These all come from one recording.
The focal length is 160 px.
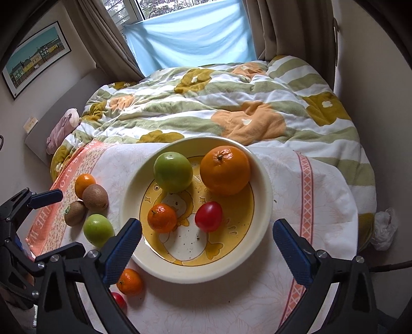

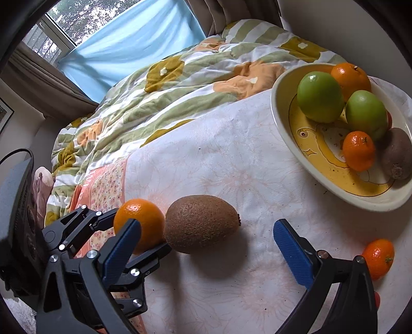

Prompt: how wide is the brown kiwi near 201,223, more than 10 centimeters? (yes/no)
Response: No

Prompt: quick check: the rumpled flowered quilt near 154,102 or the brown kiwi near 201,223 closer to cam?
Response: brown kiwi

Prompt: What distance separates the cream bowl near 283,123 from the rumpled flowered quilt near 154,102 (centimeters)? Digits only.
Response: 60.1

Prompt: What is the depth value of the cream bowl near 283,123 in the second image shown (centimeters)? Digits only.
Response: 12.3

